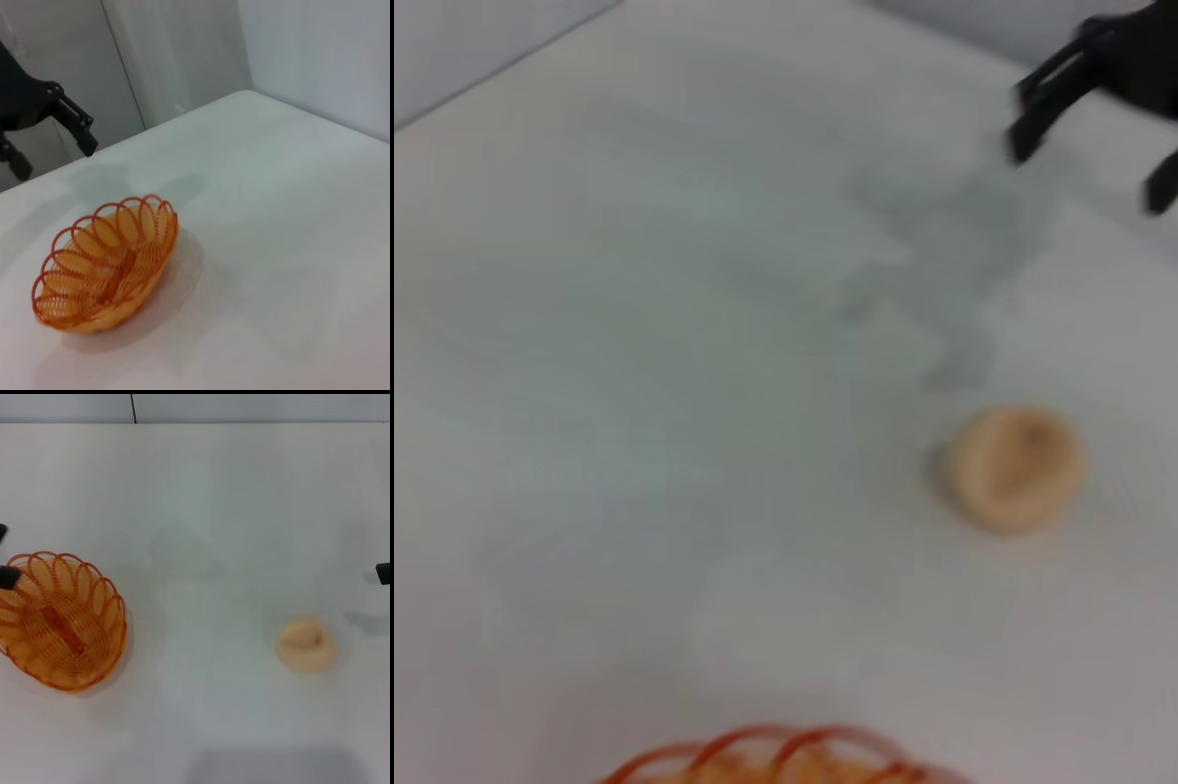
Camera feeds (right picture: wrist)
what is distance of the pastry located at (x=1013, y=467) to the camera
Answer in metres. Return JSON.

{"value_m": 0.468}

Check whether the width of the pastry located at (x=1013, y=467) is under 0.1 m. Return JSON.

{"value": true}

